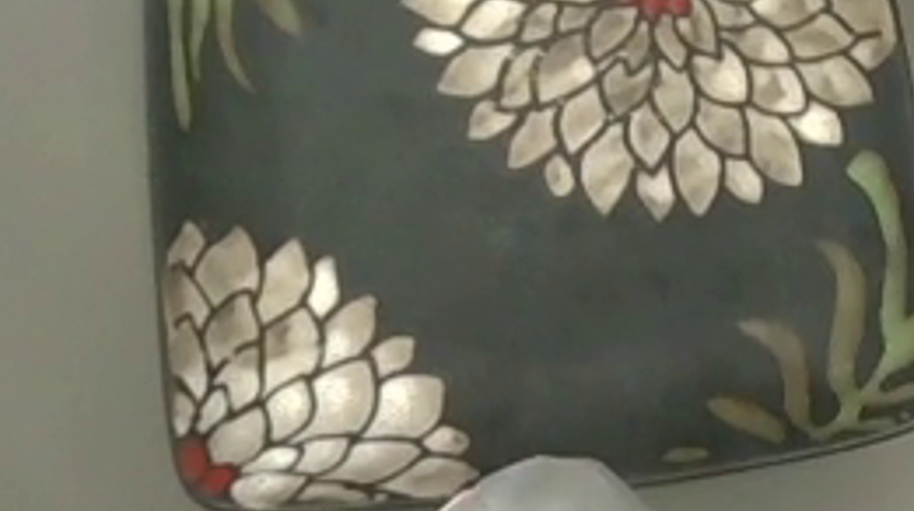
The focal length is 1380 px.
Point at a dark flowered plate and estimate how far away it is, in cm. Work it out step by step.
Position in the image: (534, 127)
Edges: (157, 182), (912, 97)
Span in the image = sqrt((912 - 157)**2 + (182 - 97)**2) = 760 px
Actual span ~ 19.7 cm
Distance = focal length * actual span / span in the image = 1380 * 19.7 / 760 = 35.8 cm
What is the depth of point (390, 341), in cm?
35.4
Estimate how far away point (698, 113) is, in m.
0.368
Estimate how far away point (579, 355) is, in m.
0.351
